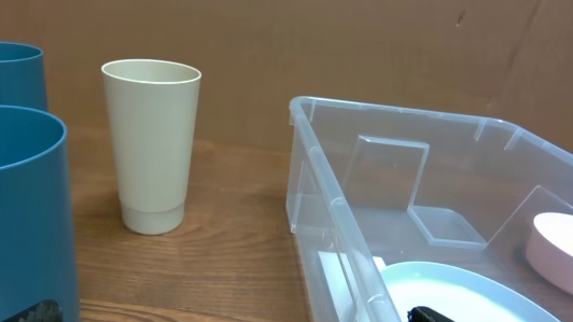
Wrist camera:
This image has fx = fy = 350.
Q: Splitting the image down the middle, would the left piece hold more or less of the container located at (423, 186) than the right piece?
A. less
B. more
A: A.
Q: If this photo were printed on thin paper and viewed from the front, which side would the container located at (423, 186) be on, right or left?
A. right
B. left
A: A.
